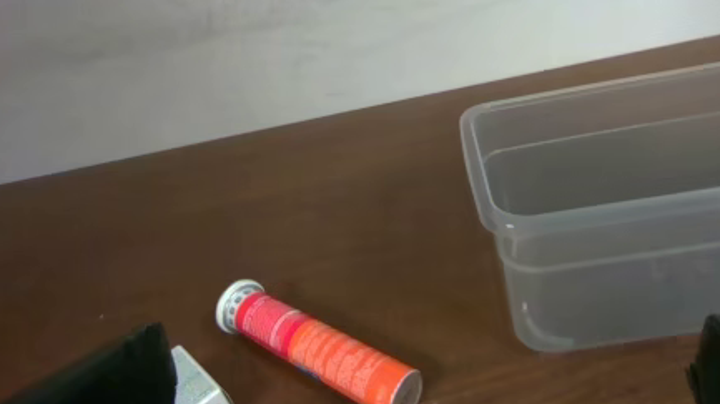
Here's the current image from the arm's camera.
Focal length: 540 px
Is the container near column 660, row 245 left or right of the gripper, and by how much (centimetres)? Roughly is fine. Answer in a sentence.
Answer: The arm's lateral step to align the jaws with the container near column 660, row 245 is 10cm right.
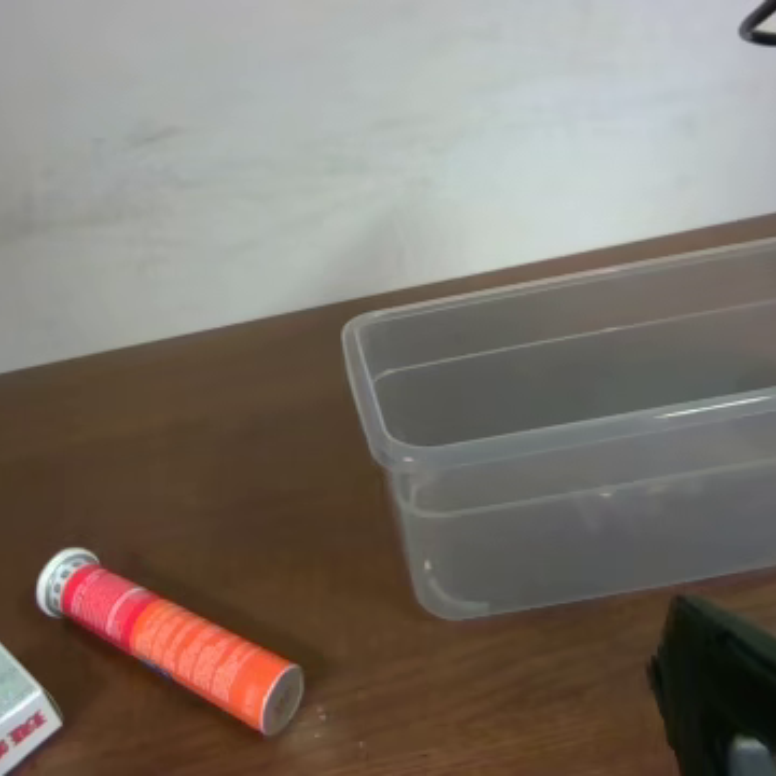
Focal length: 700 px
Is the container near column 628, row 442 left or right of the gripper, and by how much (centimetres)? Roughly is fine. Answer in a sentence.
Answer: The arm's lateral step to align the jaws with the container near column 628, row 442 is 11cm right.
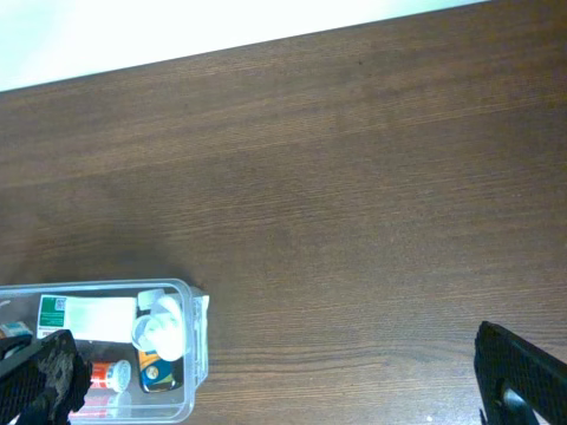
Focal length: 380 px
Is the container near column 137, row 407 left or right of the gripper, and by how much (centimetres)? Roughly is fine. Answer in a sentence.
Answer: The arm's lateral step to align the jaws with the container near column 137, row 407 is 15cm left.
